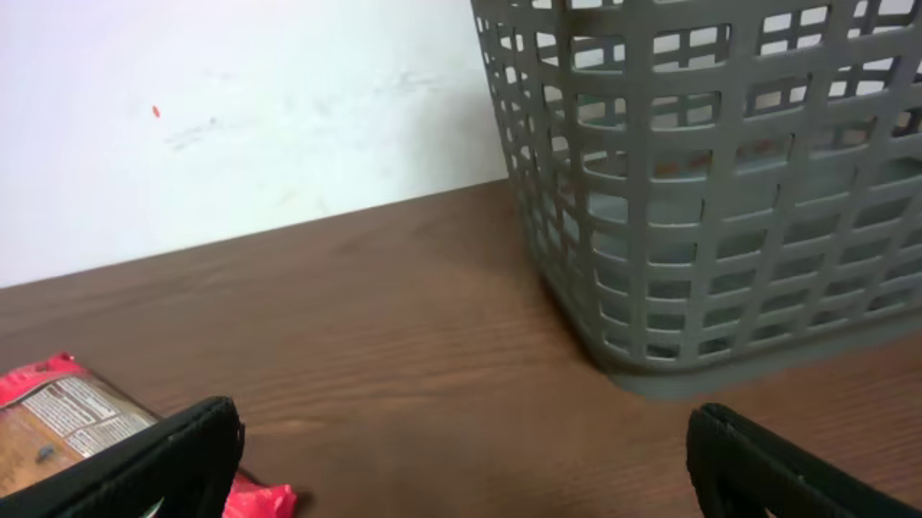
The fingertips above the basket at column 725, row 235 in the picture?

no

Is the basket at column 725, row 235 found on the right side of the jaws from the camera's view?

yes

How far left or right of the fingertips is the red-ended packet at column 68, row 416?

left 26 centimeters

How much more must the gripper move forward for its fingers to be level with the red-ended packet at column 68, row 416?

15 centimeters

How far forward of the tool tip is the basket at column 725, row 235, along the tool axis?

12 centimeters

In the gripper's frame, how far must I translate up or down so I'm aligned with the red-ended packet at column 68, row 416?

down 15 centimeters

